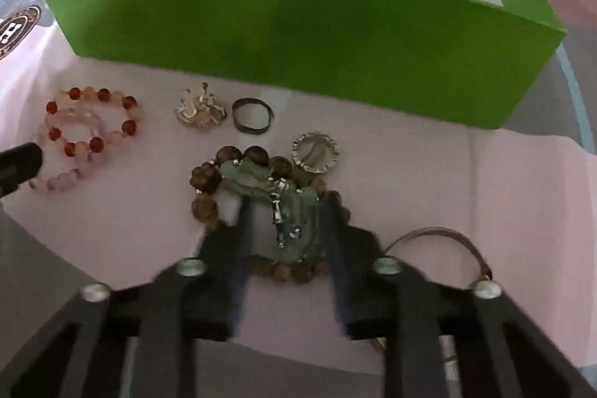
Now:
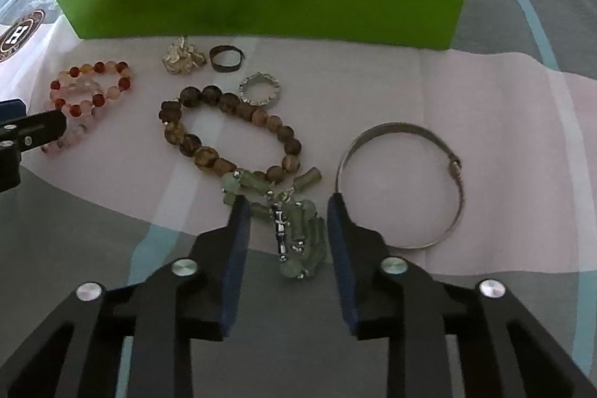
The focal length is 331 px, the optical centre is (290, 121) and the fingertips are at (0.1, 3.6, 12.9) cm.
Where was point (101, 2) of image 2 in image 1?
[103, 20]
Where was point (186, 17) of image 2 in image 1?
[205, 54]
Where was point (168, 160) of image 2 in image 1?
[186, 239]
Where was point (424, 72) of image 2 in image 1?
[475, 158]
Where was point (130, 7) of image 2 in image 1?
[138, 31]
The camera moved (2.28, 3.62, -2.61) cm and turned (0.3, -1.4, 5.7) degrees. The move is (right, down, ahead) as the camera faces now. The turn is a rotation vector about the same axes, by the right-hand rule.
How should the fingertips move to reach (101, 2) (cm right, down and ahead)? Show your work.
In image 1: (103, 20)
Lens distortion: too large to triangulate
Depth by eye ≈ 18.9 cm
Right of the camera ≈ -13.0 cm
Down from the camera ≈ -8.1 cm
Offset = (right, down, depth) − fingertips = (-13.0, -8.1, 18.9) − (0.1, 3.6, 12.9) = (-13.1, -11.7, 6.0) cm
Between the fingers? no
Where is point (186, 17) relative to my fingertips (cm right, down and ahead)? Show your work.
In image 1: (205, 54)
Lens distortion: too large to triangulate
Depth by eye ≈ 19.4 cm
Right of the camera ≈ -6.6 cm
Down from the camera ≈ -6.5 cm
Offset = (right, down, depth) − fingertips = (-6.6, -6.5, 19.4) − (0.1, 3.6, 12.9) = (-6.7, -10.1, 6.5) cm
Between the fingers? no
